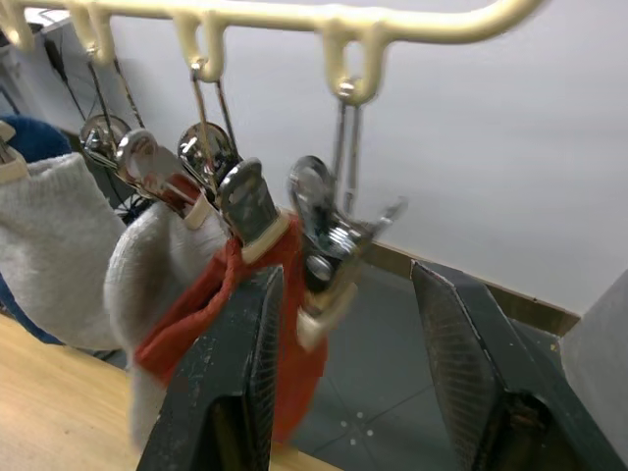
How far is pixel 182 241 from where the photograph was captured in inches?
6.65

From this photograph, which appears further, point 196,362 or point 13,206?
point 13,206

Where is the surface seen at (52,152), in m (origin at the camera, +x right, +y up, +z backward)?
(-0.163, 0.049, -0.235)

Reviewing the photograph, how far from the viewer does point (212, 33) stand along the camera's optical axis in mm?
129

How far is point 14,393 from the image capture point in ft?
0.955

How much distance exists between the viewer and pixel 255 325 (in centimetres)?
7.1

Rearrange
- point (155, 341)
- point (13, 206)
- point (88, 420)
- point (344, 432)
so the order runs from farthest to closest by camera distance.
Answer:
point (344, 432) → point (88, 420) → point (13, 206) → point (155, 341)

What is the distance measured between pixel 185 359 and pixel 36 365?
331mm

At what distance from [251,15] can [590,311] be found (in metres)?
1.127

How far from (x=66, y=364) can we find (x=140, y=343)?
0.690ft

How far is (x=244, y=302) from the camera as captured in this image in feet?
0.253

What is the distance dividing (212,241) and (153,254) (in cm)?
2.5

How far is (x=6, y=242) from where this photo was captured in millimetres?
218

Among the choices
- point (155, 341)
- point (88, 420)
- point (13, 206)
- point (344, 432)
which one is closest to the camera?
point (155, 341)

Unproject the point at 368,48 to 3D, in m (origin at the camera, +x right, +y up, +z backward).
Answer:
(0.016, 0.053, -0.109)

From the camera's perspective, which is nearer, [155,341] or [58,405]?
[155,341]

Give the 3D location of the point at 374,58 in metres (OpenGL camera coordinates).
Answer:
(0.017, 0.051, -0.111)

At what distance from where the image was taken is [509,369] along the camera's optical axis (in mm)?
62

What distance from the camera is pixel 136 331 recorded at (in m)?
0.160

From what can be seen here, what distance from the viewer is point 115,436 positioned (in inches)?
10.61

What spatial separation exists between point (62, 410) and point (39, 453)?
0.094 feet

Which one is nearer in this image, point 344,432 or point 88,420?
point 88,420

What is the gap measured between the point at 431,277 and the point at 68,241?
227mm
